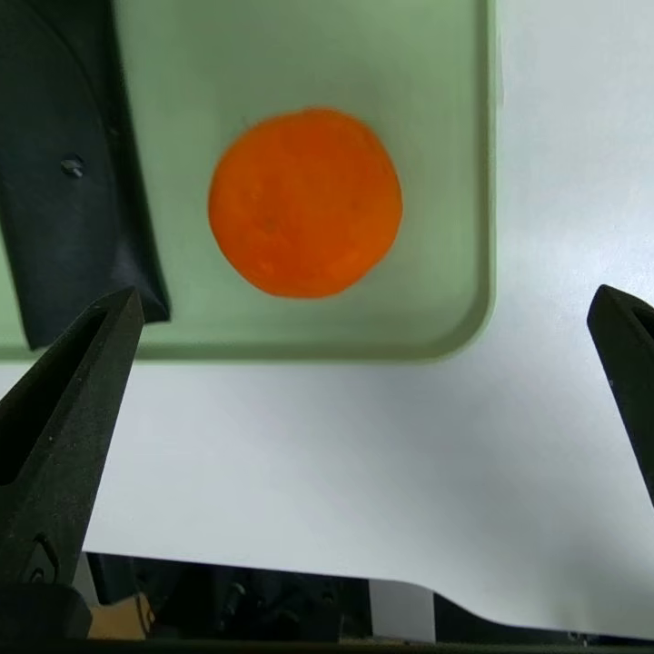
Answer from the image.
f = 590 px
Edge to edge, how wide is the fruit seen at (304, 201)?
71 mm

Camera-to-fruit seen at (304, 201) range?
200 mm

